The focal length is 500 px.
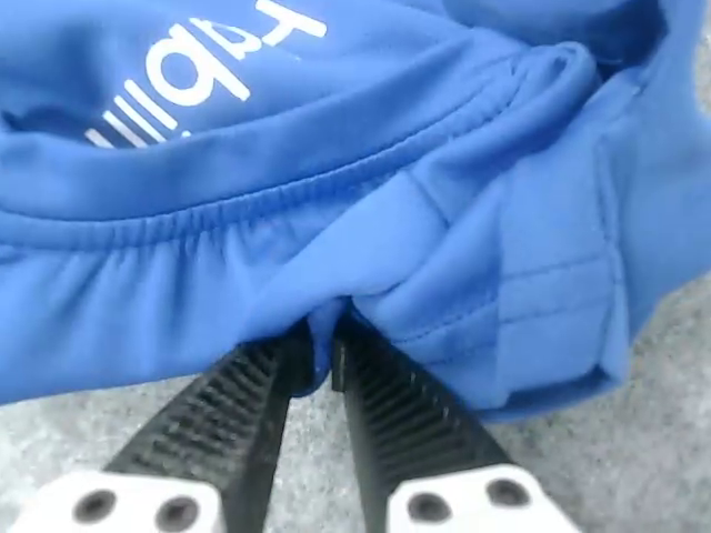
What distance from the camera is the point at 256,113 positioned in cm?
11.4

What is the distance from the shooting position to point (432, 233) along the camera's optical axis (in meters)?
0.110

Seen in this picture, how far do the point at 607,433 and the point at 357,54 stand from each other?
0.115 meters

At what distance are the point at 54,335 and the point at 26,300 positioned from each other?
10 millimetres

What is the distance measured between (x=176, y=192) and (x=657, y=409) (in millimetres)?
134

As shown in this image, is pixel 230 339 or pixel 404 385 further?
pixel 230 339

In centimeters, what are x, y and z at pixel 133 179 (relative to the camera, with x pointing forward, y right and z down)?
(11.5, -4.9, -1.9)

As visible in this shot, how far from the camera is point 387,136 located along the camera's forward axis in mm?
121

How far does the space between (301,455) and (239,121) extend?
0.087m

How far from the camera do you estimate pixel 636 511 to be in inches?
5.13

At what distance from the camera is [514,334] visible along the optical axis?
0.354 ft

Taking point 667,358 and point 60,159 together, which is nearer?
point 60,159

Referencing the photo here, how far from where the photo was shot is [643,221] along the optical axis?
0.108 m

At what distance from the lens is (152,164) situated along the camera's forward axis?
11.5cm

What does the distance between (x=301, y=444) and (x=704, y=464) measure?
10.6 cm

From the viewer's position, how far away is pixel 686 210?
0.356 ft

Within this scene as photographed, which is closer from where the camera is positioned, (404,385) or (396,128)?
(404,385)

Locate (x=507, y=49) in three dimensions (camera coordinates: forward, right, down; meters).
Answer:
(0.123, 0.038, -0.051)

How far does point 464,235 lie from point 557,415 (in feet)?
0.198

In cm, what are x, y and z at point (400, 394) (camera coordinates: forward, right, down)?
(9.6, 1.0, 2.5)

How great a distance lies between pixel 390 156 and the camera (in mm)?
121
